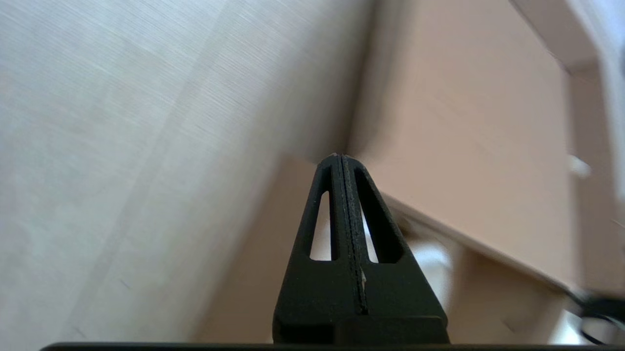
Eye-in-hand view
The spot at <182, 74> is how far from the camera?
approx. 23 centimetres
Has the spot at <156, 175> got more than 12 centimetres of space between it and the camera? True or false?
true
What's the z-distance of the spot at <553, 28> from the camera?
approx. 38 centimetres
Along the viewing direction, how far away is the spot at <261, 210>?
approx. 28 centimetres
